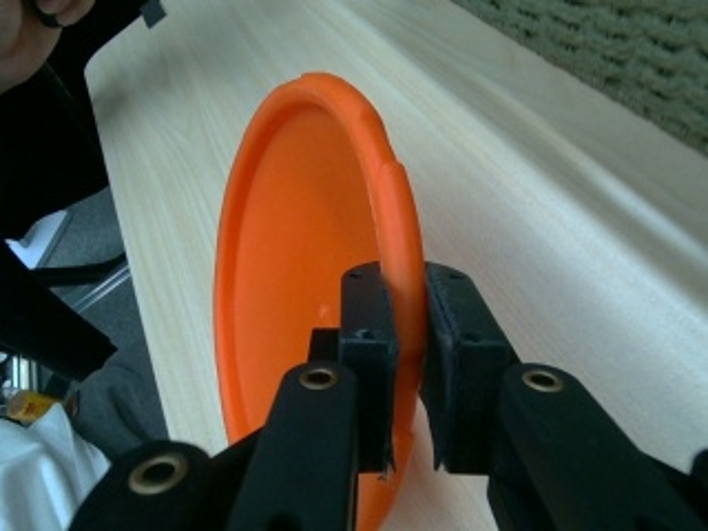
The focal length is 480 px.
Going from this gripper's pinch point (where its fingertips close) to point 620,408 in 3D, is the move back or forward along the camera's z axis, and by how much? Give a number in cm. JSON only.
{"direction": "forward", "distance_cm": 4.1}

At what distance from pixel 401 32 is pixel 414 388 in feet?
0.848

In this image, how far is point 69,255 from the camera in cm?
154.6

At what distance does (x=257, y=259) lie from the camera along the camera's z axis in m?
0.225

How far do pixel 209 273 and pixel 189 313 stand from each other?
0.078 ft

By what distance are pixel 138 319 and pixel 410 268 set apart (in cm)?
135.9

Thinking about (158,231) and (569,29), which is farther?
(158,231)

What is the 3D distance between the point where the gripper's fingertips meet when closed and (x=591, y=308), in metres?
0.097

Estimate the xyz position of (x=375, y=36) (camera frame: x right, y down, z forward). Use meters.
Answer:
(0.013, -0.142, 0.298)

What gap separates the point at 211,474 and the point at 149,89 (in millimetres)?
400

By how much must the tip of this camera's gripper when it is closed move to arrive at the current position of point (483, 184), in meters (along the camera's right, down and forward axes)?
(0.049, -0.042, 0.102)

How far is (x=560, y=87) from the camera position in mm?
221

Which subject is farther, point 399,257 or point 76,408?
point 76,408

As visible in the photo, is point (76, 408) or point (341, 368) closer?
point (341, 368)

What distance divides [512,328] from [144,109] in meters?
0.333

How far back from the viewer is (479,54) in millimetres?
253

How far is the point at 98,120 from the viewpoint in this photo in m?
0.401

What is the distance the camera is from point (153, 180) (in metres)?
0.325

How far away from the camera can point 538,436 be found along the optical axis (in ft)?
0.189

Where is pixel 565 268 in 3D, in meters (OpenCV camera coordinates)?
(0.080, 0.001, 0.182)

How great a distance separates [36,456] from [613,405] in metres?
0.327

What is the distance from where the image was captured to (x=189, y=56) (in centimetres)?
38.6

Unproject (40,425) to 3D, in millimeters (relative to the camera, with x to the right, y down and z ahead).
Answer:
(-229, 118, 349)

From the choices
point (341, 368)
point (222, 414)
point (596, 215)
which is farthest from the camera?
point (222, 414)

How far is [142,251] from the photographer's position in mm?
295

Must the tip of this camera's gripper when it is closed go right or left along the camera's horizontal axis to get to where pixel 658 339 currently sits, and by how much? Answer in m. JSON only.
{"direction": "right", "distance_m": 0.092}

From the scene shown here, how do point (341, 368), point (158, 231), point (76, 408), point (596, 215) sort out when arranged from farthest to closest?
1. point (76, 408)
2. point (158, 231)
3. point (596, 215)
4. point (341, 368)
